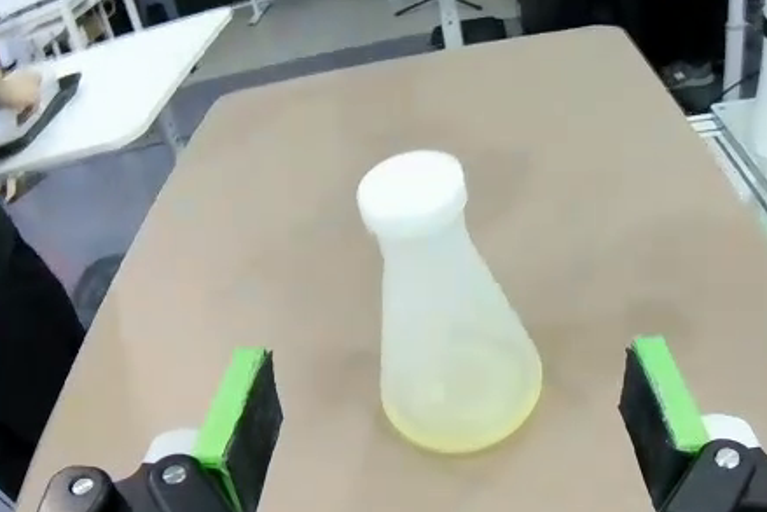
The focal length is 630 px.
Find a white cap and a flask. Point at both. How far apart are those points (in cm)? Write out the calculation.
White cap: at (411, 193), depth ≈ 29.8 cm
Flask: at (462, 364), depth ≈ 33.2 cm
Offset across the image ≈ 9.6 cm
Depth offset = 33.2 - 29.8 = 3.4 cm
Straight-line distance = √(offset across the image² + depth offset²) = √(9.6² + 3.4²) = 10.2 cm
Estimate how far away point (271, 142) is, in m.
0.744
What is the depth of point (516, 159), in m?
0.616
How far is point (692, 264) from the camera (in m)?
0.455
